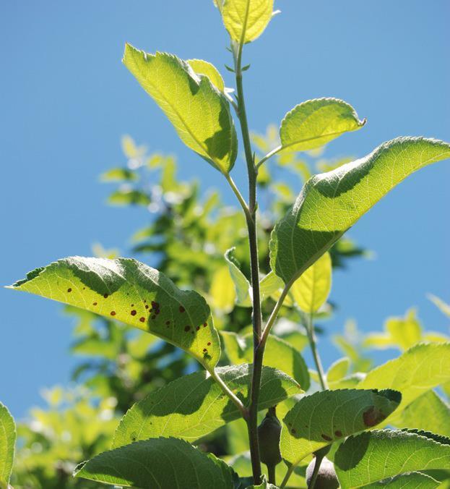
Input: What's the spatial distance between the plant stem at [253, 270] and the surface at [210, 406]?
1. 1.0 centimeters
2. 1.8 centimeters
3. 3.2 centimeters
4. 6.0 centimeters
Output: 4. 6.0 centimeters
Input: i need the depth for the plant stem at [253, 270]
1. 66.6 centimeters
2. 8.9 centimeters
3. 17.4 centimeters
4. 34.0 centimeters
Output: 4. 34.0 centimeters
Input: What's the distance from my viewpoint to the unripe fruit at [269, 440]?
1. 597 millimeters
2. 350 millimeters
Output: 2. 350 millimeters
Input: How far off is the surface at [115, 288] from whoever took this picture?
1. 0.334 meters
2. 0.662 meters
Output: 1. 0.334 meters
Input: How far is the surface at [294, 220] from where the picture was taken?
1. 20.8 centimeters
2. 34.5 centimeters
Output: 2. 34.5 centimeters
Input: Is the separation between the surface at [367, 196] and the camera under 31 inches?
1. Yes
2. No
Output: 1. Yes
